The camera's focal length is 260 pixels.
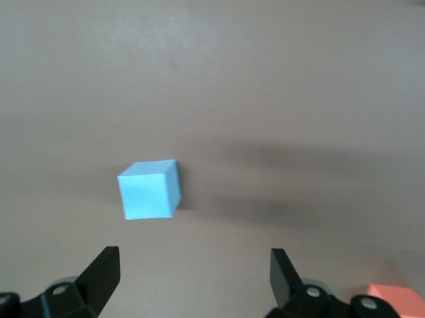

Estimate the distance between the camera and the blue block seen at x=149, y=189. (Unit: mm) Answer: 309
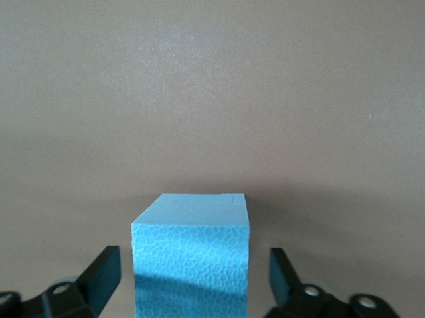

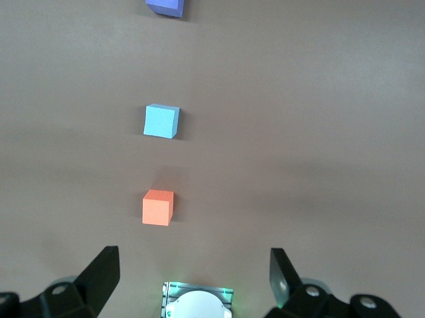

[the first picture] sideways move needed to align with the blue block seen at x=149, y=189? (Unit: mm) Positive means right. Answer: -65
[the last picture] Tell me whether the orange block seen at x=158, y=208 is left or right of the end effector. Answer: left
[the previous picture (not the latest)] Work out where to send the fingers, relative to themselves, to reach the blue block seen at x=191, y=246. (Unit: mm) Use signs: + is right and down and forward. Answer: [0, -23, -40]
